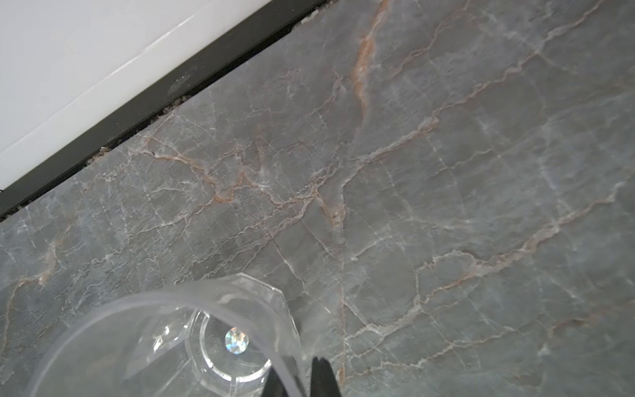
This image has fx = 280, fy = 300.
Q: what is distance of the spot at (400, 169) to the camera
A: Close to 15.4 centimeters.
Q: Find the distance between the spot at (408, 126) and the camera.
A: Somewhere near 15.5 centimeters.
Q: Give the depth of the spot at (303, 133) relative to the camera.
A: About 16.8 centimeters from the camera.
